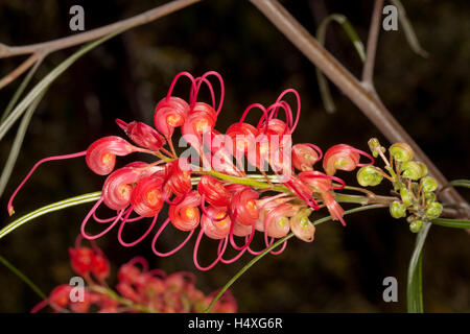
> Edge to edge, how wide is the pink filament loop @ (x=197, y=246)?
0.8 cm.
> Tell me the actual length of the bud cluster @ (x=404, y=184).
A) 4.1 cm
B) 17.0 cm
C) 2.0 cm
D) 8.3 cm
C
